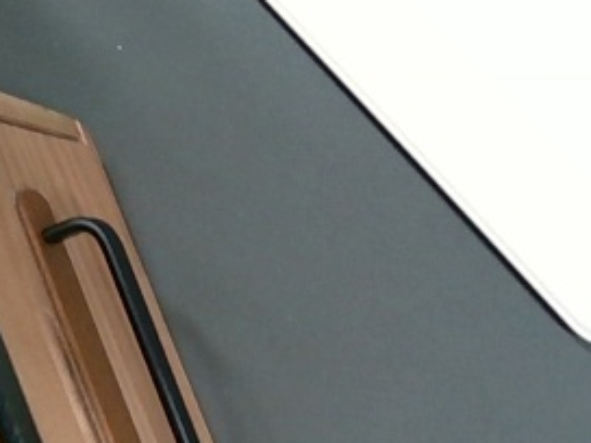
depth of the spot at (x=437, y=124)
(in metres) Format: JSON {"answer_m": 0.484}
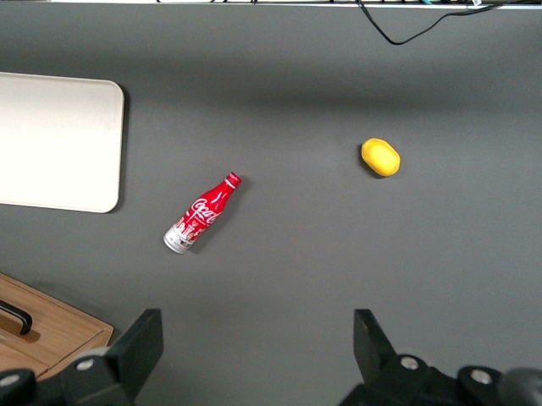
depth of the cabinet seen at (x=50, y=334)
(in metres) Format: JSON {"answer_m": 0.591}
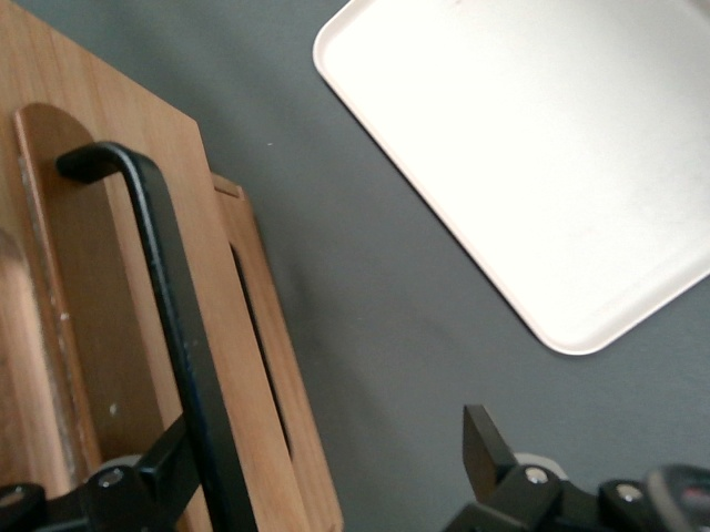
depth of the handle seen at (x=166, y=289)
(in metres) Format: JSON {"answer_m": 0.130}
